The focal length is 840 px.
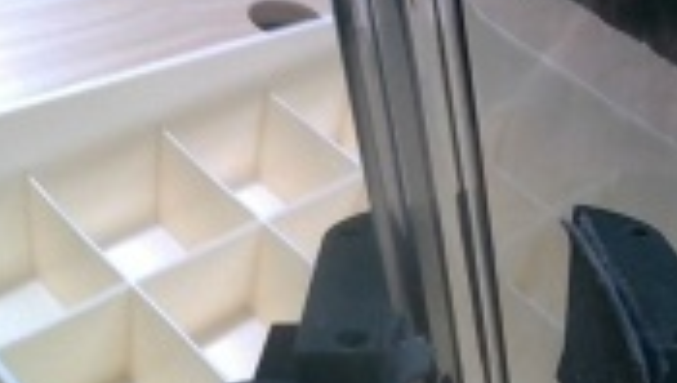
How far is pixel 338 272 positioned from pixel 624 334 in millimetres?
31

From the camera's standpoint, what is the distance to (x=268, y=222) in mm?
315

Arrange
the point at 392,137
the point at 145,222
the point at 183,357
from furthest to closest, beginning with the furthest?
the point at 145,222 > the point at 183,357 > the point at 392,137

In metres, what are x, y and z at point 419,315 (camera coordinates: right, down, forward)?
(0.008, 0.012, 0.083)

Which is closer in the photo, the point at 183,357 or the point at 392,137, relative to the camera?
the point at 392,137

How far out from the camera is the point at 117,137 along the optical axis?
32.8cm

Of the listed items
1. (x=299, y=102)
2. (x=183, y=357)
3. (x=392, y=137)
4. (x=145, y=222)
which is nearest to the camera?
(x=392, y=137)

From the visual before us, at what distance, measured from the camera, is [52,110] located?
301 mm

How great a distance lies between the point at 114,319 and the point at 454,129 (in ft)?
0.728

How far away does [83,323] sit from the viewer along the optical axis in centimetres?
27.1

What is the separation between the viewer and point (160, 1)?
1.709 ft

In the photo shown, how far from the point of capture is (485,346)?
85 mm

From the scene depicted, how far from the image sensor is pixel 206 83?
0.350 m

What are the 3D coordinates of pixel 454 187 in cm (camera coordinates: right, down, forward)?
(1.1, 0.0, 8.1)

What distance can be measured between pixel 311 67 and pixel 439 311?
1.046ft

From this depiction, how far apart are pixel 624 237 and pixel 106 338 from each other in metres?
0.222

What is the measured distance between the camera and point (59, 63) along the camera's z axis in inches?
17.75

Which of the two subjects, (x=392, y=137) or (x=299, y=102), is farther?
(x=299, y=102)

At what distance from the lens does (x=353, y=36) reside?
8.1 centimetres

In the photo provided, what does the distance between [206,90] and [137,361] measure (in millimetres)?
116

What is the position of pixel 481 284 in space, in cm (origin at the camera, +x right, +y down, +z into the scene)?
(1.5, 0.9, 8.4)

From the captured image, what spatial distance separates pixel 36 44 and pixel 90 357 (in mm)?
231
